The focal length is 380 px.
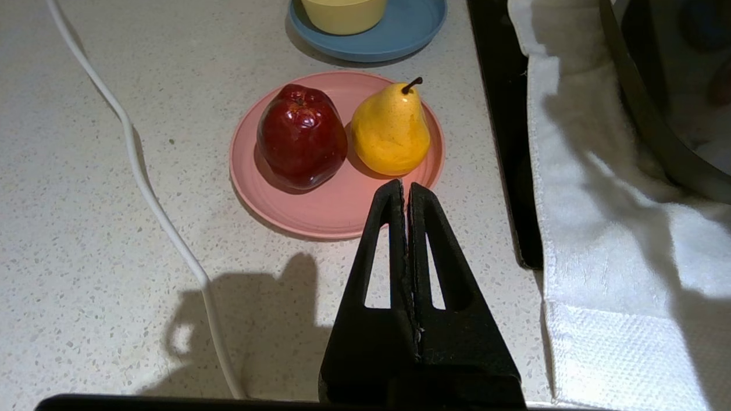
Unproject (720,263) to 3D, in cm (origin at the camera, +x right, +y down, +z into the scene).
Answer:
(29.7, 4.9, 30.9)

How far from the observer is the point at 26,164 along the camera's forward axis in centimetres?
37.2

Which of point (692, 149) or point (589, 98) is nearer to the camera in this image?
point (692, 149)

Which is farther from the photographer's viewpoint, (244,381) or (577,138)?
(577,138)

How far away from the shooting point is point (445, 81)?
44.6 centimetres

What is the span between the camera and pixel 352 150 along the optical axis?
372 mm

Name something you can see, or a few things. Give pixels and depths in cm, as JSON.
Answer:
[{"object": "pink plate", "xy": [316, 207], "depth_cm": 34.3}]

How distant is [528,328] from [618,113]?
10.29 inches

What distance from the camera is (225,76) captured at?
1.451 ft

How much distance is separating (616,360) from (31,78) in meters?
0.657

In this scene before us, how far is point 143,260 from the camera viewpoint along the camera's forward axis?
320mm

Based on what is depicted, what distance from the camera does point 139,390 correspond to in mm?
267

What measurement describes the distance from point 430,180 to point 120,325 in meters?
0.288

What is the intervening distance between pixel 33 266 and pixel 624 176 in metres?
0.543

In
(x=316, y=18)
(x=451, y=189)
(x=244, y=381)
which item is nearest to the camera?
(x=244, y=381)

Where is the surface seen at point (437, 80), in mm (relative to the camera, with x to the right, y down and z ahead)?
(85, -148, 446)

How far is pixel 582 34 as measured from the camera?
1.526ft

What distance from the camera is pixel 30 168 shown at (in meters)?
0.369
